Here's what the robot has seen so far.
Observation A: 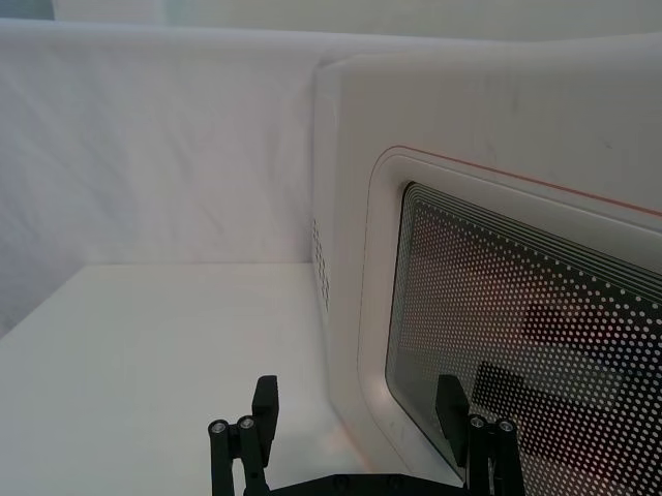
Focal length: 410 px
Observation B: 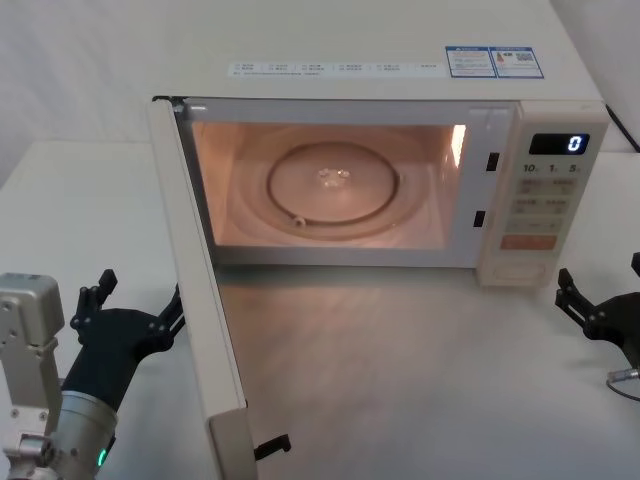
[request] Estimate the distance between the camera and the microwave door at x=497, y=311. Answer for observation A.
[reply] About 0.163 metres.
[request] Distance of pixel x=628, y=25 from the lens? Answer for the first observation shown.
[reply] About 0.627 metres.
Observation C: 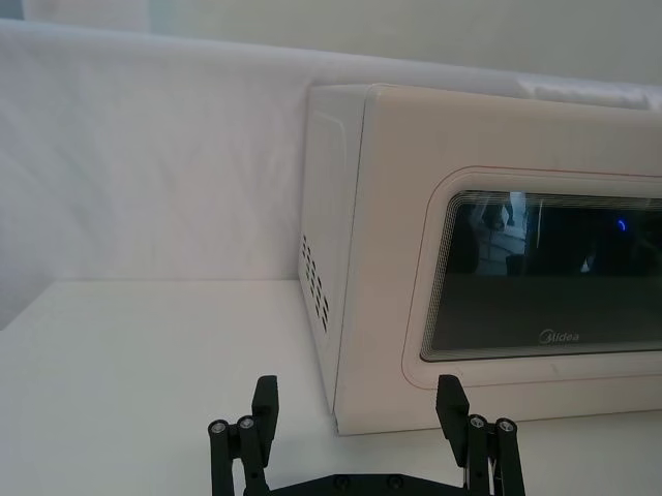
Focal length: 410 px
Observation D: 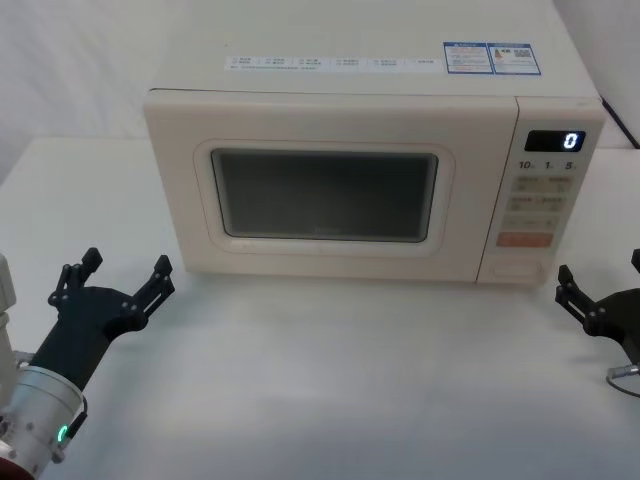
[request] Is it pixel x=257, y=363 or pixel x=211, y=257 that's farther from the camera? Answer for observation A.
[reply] Pixel x=211, y=257.
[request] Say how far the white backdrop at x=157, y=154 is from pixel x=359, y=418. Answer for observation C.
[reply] About 0.377 metres.
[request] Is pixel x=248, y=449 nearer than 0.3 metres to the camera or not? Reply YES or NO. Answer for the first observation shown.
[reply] YES.
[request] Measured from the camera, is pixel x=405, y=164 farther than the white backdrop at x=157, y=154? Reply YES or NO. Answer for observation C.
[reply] NO.
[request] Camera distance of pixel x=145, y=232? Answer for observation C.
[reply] About 0.518 metres.
